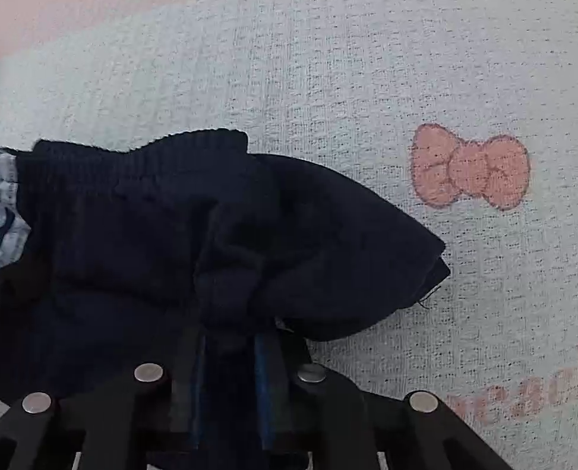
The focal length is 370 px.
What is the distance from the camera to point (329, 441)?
0.214 feet

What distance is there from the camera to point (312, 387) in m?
0.082

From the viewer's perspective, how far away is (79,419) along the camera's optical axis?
0.217 ft

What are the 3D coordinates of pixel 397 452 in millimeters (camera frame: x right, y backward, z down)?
(28, -75, 52)

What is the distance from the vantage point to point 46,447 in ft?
0.181

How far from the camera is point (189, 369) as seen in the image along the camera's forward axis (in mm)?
88

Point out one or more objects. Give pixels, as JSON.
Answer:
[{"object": "shorts", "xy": [133, 233]}, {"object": "bedspread", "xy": [406, 60]}]

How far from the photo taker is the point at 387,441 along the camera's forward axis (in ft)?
0.252

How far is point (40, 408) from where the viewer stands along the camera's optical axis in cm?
6.3

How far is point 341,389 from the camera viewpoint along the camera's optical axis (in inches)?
3.19

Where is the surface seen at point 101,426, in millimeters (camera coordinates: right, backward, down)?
(-37, -61, 41)
